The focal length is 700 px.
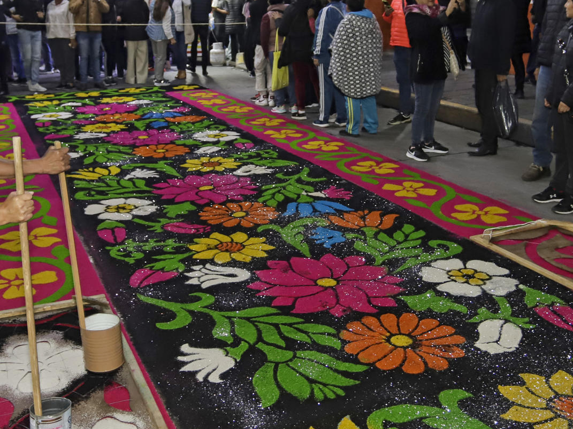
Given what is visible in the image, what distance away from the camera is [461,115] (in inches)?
301

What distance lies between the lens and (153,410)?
8.55 feet

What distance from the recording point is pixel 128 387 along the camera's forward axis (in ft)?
9.30

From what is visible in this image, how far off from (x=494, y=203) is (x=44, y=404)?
3.57 metres

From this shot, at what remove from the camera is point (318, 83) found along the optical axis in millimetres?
8493

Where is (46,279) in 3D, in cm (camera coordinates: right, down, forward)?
(-132, 36, 384)

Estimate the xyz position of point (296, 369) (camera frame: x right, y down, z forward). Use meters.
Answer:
(0.04, 0.65, 2.93)

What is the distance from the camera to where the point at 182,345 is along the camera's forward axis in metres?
3.14

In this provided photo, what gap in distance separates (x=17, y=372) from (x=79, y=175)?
310 centimetres

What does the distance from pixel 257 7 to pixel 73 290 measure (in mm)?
6127

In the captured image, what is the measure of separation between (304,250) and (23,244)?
7.09 feet

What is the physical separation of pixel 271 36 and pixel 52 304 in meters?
5.60

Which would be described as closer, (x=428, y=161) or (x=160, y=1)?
(x=428, y=161)

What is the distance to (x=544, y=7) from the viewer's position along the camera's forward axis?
277 inches

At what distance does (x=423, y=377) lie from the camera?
9.40 ft

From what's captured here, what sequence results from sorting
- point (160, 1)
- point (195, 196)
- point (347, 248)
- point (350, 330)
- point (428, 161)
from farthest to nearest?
point (160, 1) → point (428, 161) → point (195, 196) → point (347, 248) → point (350, 330)

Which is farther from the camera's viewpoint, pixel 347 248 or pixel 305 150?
pixel 305 150

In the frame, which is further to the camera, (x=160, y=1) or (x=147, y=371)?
(x=160, y=1)

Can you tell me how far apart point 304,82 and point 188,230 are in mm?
3984

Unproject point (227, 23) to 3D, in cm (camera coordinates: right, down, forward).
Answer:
(-96, -312, 1128)

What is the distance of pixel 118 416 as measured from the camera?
2.64 meters

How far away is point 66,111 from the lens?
8.48 m

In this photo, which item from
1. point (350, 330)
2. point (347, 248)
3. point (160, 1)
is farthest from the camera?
point (160, 1)
